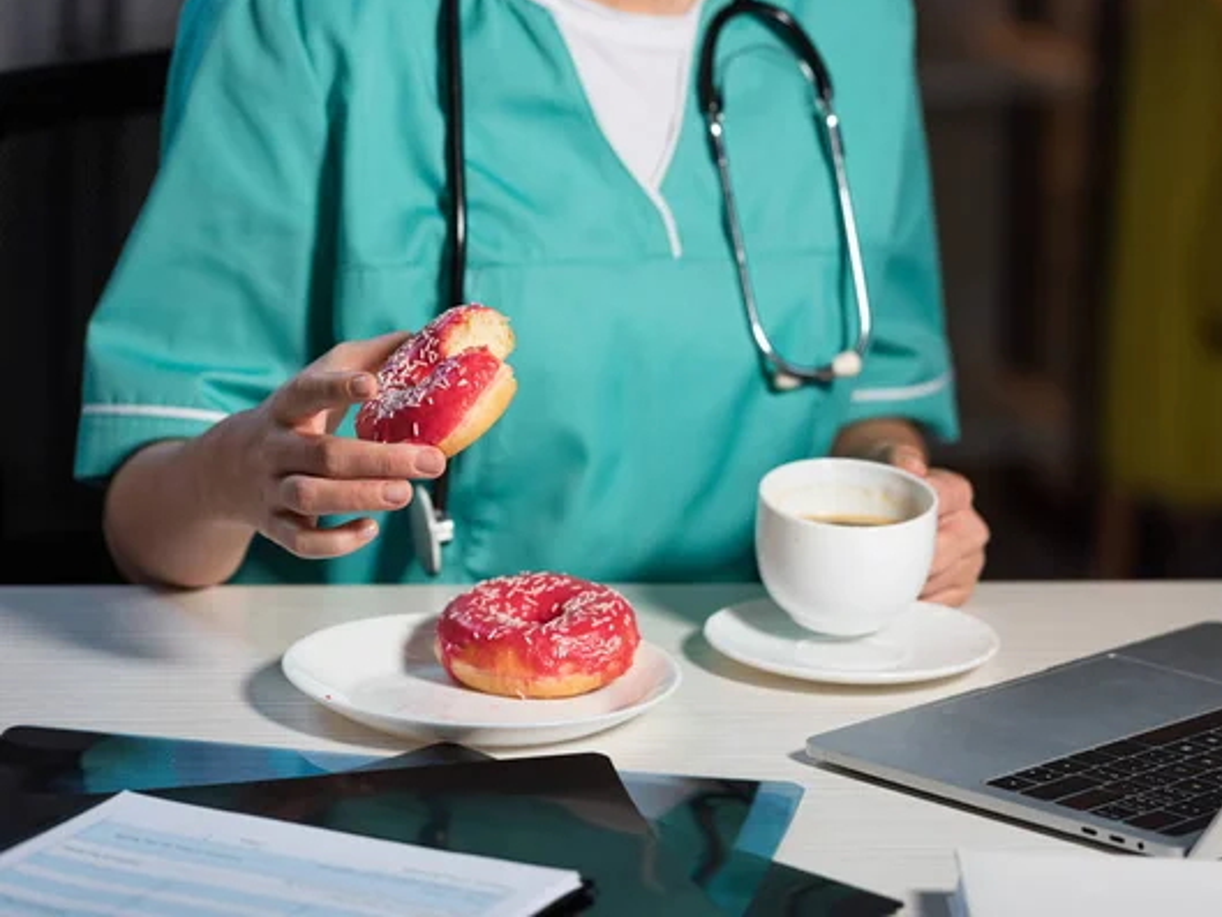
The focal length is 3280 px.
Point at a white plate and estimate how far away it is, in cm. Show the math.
Position in the image: (449, 710)
Endpoints: (282, 664), (661, 701)
Span in pixels = √((661 - 282)² + (701 - 664)²) = 381 px
Actual span ≈ 16.9 cm
Distance = focal length × actual span / span in pixels = 3280 × 16.9 / 381 = 145.5 cm
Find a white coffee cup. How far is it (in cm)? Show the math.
Position in the image: (842, 550)
Endpoints: (756, 523), (932, 562)
Span in pixels = √((932 - 756)² + (562 - 523)²) = 180 px
Actual span ≈ 8.4 cm
Distance = focal length × actual span / span in pixels = 3280 × 8.4 / 180 = 153.1 cm
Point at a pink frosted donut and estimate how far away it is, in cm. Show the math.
Position in the image: (537, 636)
Endpoints: (435, 640), (638, 634)
Span in pixels = √((638 - 435)² + (640 - 634)²) = 203 px
Actual span ≈ 9.0 cm
Distance = focal length × actual span / span in pixels = 3280 × 9.0 / 203 = 145.4 cm
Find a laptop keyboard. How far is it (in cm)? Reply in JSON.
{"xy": [1160, 768], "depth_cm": 139.9}
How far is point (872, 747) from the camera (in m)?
1.41
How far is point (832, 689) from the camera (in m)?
1.51
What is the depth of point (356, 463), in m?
1.44
